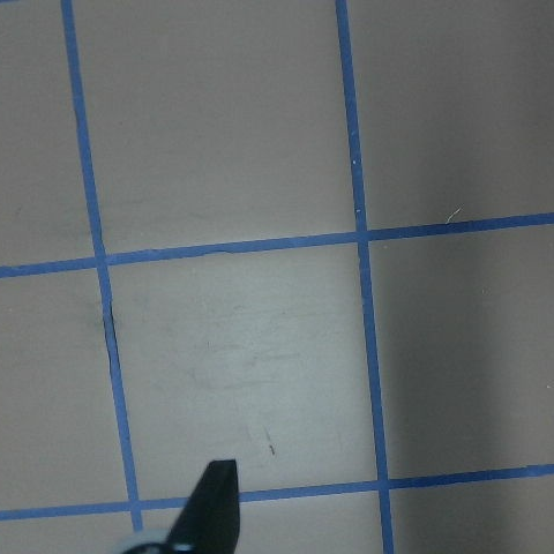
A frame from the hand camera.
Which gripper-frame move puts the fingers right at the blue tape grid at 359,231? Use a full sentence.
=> Your fingertips get to the blue tape grid at 359,231 if you move the hand 10 mm left, 66 mm up and 337 mm forward.
